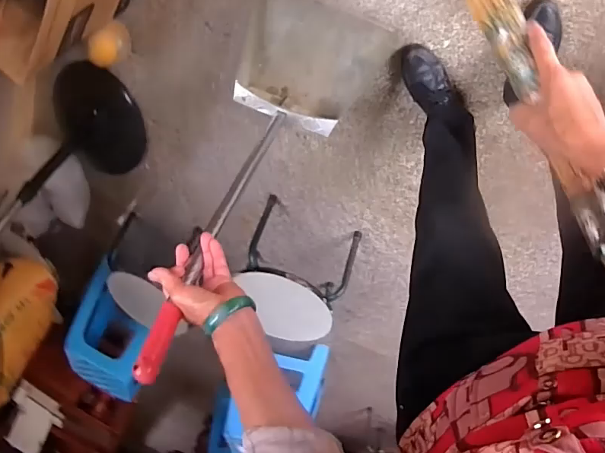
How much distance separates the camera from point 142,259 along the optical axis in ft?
5.271

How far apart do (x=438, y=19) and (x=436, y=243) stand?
494 millimetres

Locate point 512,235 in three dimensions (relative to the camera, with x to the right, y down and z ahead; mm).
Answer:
(551, 34, 1163)

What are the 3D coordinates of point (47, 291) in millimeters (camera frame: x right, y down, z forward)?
(-961, 276, 1551)

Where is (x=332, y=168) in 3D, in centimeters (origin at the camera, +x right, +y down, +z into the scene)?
(7.5, -14.4, 116.7)

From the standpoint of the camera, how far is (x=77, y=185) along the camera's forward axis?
140.0 centimetres

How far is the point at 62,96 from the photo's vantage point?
1279mm

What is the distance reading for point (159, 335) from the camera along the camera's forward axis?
45.5 centimetres

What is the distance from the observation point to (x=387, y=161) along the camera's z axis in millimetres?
1108

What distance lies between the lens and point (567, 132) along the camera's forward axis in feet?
1.091

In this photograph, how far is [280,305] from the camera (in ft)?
3.712

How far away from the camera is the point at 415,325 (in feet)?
1.831

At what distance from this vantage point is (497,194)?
1081 millimetres
